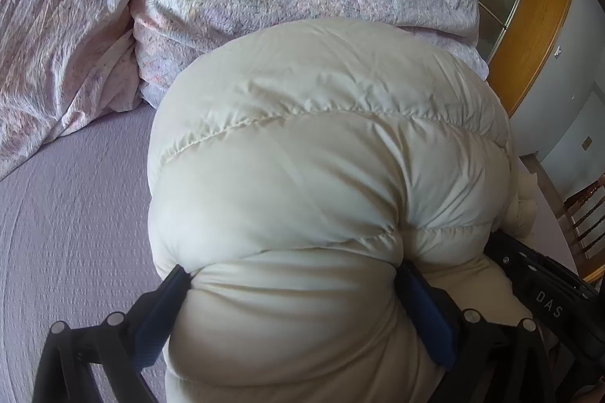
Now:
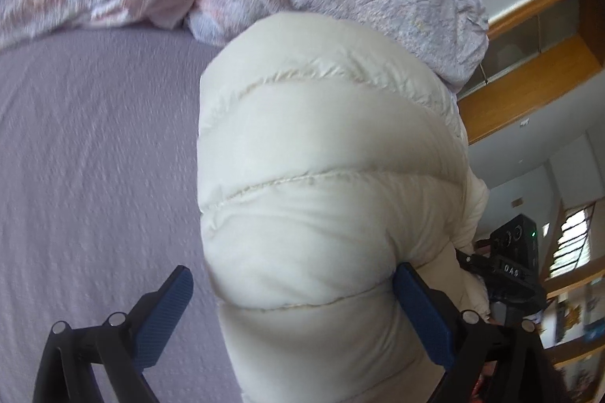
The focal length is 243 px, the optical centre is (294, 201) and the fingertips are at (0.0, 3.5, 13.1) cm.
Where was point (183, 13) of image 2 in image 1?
[134, 92]
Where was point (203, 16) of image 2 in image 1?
[150, 86]
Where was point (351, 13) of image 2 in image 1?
[288, 9]
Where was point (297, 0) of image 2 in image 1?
[226, 26]
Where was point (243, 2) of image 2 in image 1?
[173, 57]
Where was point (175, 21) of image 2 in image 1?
[131, 101]
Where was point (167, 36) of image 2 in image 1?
[128, 117]
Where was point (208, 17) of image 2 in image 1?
[153, 85]
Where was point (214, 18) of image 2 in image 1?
[158, 84]
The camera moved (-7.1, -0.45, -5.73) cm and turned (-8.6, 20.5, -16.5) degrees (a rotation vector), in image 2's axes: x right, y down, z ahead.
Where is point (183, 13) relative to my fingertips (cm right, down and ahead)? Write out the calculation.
Match in image 1: (134, 92)
Lens distortion: too large to triangulate
Depth ≈ 16.6 cm
Right of the camera ≈ -10.8 cm
Down from the camera ≈ -18.3 cm
Offset = (right, down, depth) - fingertips = (-10.8, -18.3, 16.6) - (0.0, 3.5, 13.1) = (-10.8, -21.8, 3.5) cm
If I closed now, would that point be between the fingertips? no
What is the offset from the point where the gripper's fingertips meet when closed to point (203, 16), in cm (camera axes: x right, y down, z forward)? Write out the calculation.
Match in image 1: (150, 86)
Lens distortion: too large to triangulate
Depth ≈ 17.3 cm
Right of the camera ≈ -8.9 cm
Down from the camera ≈ -18.0 cm
Offset = (right, down, depth) - fingertips = (-8.9, -18.0, 17.3) - (0.0, 3.5, 13.1) = (-8.9, -21.5, 4.2) cm
If I closed now, would that point be between the fingertips? no
